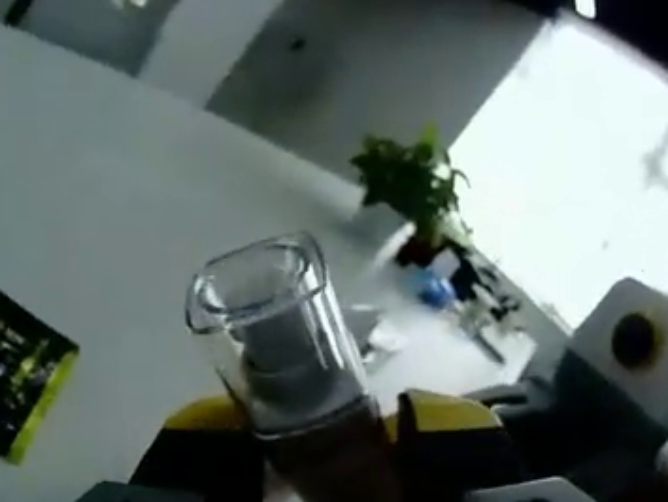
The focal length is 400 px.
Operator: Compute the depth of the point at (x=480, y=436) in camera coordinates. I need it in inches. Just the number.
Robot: 3.1
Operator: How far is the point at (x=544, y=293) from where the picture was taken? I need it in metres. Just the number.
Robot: 2.207
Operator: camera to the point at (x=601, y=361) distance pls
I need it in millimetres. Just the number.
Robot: 147
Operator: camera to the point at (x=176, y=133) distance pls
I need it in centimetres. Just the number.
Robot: 81.8
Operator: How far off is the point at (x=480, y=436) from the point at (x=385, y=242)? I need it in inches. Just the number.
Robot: 41.8
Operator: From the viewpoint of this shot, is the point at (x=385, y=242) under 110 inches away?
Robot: yes
